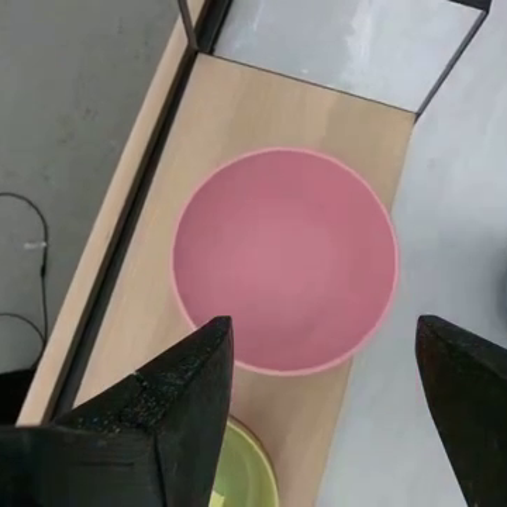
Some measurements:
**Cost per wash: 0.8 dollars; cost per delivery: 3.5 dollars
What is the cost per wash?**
The cost per wash is 0.8 dollars.

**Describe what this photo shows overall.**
A round pink bowl sits on a light wood-coloured surface, seen from above. Part of a green round dish shows below it, and dark gripper fingers reach in from the bottom and right. There is a grey floor with a thin black cable on the left and a pale grey surface on the right.

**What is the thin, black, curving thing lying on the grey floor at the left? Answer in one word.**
Cable

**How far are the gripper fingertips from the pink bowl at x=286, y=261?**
25.4 cm

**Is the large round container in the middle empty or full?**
It is empty.

